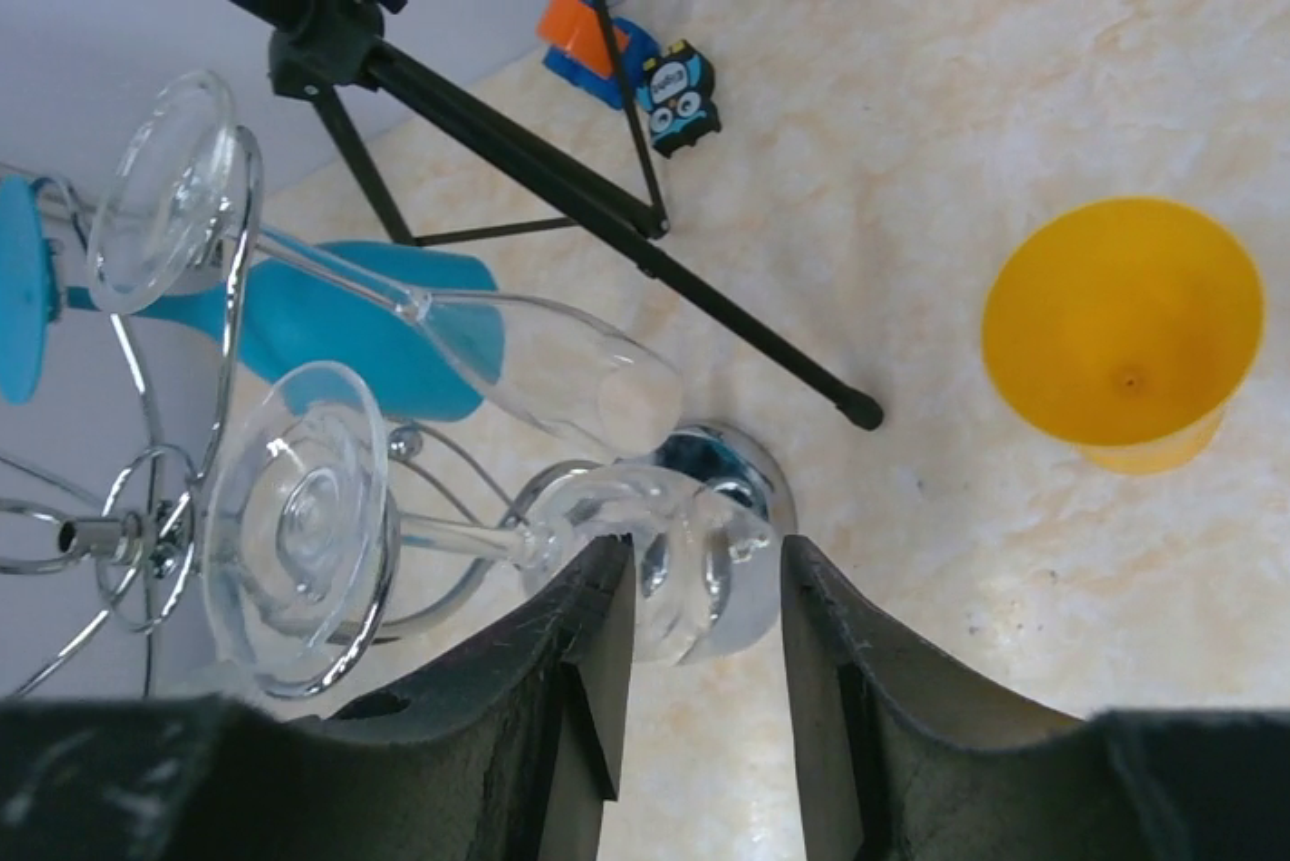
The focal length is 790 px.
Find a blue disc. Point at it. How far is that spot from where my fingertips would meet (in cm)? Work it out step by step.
Where the fingertips would meet: at (702, 548), depth ≈ 14.9 cm
Blue disc: at (20, 281), depth ≈ 24.7 cm
Forward = object depth − fingertip depth = 24.7 − 14.9 = 9.8 cm
Right of the fingertips ≈ -22.1 cm
Down from the fingertips ≈ -7.1 cm
Total distance = √(forward² + right² + down²) = √(9.8² + (-22.1)² + (-7.1)²) = 25.2 cm
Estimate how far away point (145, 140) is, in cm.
22.2
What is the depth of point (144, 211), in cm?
21.8
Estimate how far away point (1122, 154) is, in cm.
40.8
